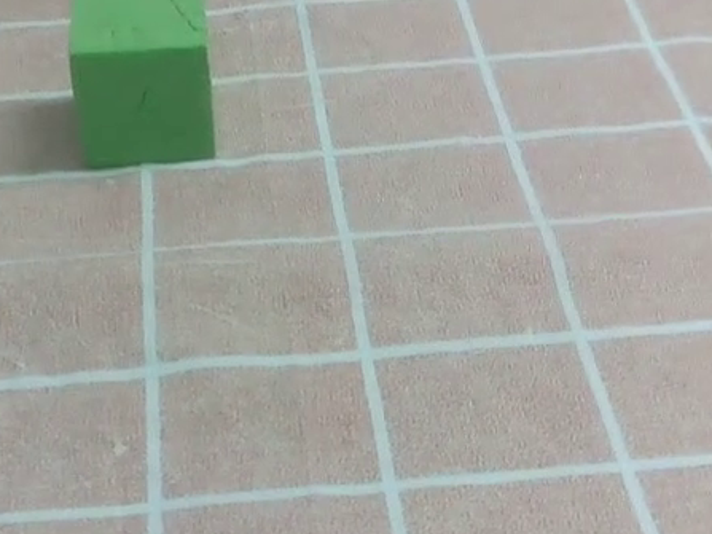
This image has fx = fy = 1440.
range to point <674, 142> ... 383 mm
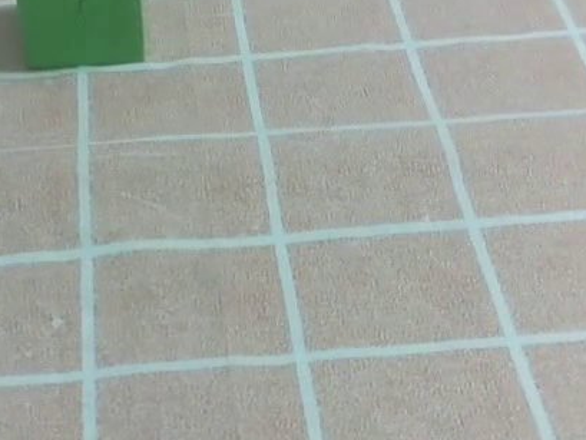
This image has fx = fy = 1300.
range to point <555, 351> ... 297 mm
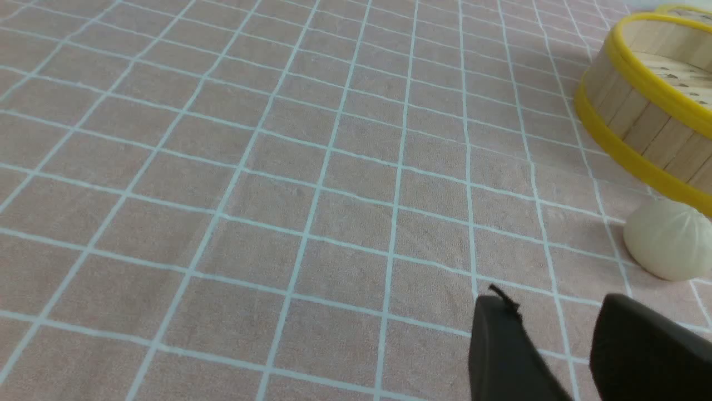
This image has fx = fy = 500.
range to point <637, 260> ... 320 mm
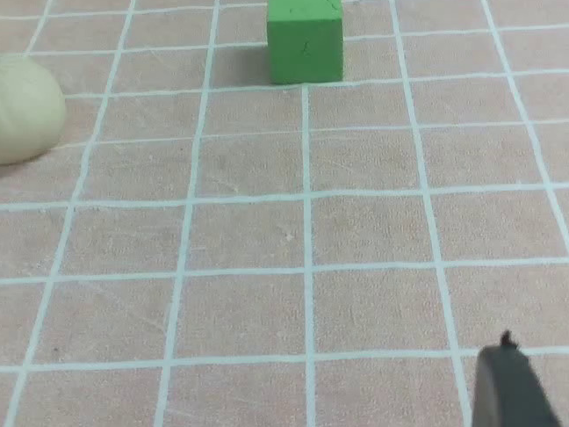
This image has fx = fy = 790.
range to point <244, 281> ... 296 mm
